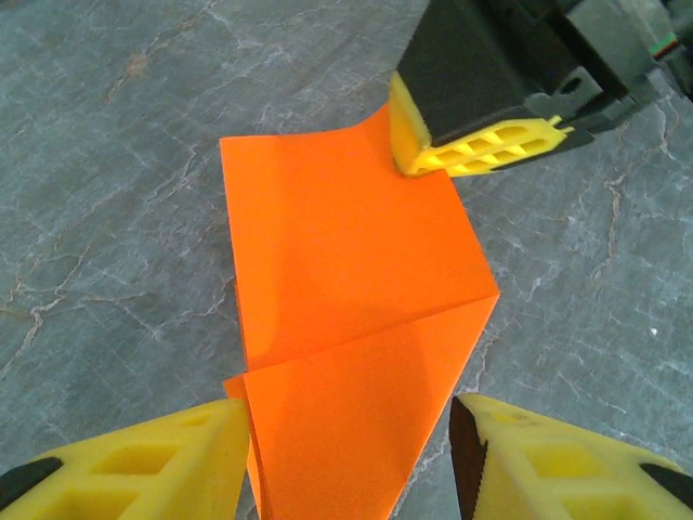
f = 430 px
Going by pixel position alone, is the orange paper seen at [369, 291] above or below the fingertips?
above
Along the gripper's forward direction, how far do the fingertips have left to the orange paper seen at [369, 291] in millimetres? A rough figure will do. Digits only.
67
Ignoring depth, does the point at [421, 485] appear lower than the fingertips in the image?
yes
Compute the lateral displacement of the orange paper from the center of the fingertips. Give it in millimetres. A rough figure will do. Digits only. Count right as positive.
8
